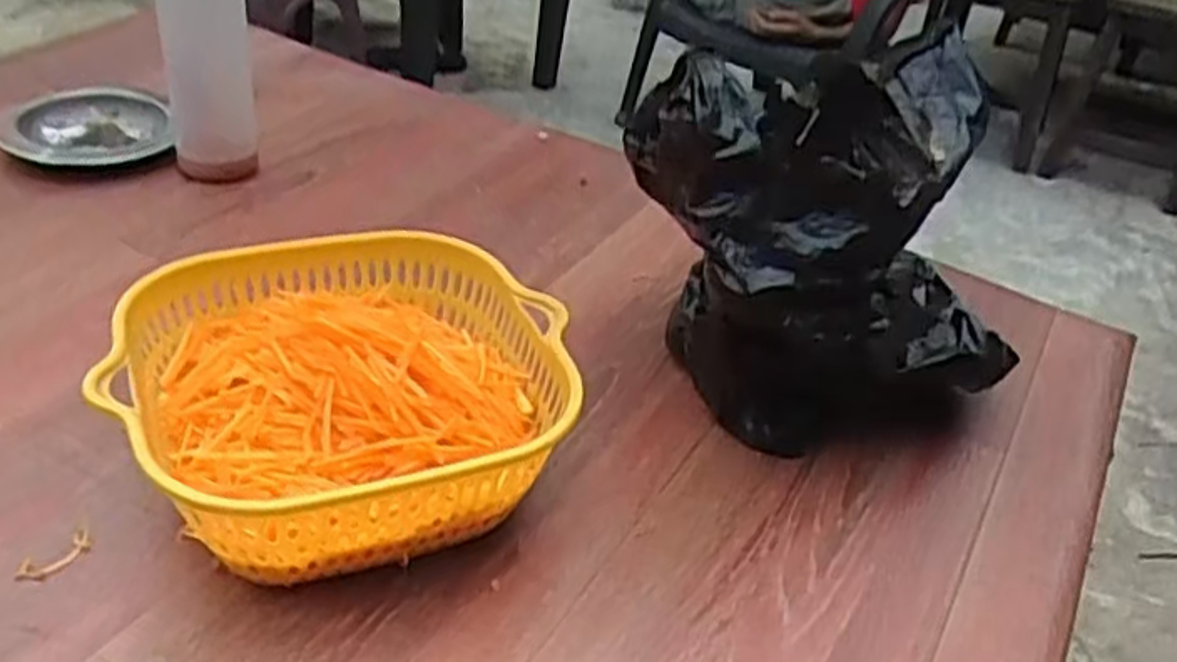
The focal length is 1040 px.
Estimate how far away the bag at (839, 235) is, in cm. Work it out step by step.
Opposite edges: (724, 60), (771, 455)
True size ≈ 18.8 cm
Size in pixels = √((771 - 724)² + (455 - 60)²) = 398 px
Depth = focal length × true size / size in pixels = 1040 × 18.8 / 398 = 49.1 cm
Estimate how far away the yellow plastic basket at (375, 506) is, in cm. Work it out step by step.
Opposite edges: (81, 396), (583, 396)
True size ≈ 21.0 cm
Size in pixels = 583 - 81 = 502 px
Depth = focal length × true size / size in pixels = 1040 × 21.0 / 502 = 43.5 cm
